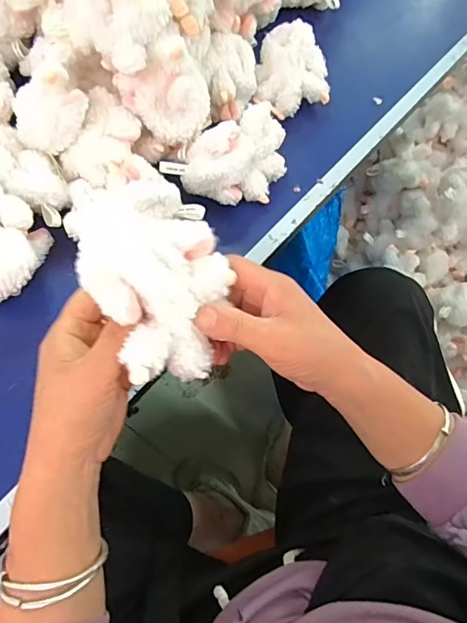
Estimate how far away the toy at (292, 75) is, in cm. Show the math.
Edges: (292, 21), (292, 117)
Actual size ≈ 12.4 cm
Apparent size = 117 - 21 = 96 px
Focal length ≈ 460 px
Distance from the camera = focal length × actual size / apparent size = 460 × 12.4 / 96 = 59.4 cm
